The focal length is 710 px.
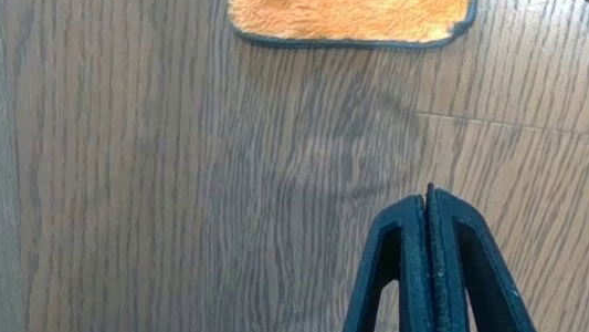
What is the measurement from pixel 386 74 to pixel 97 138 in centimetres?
18.5

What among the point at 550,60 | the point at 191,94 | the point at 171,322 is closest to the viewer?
the point at 550,60

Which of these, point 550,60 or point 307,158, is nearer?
point 550,60

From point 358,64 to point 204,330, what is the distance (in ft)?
0.688

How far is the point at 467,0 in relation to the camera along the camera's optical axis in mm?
400

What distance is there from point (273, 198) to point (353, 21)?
0.396 ft

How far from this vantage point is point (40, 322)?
50.8 cm

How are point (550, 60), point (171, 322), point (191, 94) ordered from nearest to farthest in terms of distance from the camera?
point (550, 60), point (191, 94), point (171, 322)

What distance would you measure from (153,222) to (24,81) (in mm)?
115

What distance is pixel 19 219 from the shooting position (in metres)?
0.487

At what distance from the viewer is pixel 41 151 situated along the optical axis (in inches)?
18.55

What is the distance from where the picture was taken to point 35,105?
463 mm

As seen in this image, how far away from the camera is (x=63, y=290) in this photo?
497mm

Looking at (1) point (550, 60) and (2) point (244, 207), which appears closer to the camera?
(1) point (550, 60)

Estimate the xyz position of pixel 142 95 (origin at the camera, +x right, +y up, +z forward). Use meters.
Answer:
(-0.092, 0.042, 0.452)

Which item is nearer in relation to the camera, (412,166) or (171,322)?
(412,166)

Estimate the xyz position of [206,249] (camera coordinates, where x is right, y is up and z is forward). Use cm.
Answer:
(-5.8, -5.5, 47.3)

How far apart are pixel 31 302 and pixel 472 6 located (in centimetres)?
35.2

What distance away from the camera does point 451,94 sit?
1.391ft

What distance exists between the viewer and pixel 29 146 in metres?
0.471

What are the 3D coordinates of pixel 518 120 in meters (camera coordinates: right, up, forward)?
(0.135, 0.028, 0.423)

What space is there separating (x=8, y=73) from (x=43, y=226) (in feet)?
0.326

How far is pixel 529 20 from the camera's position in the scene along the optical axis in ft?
1.336
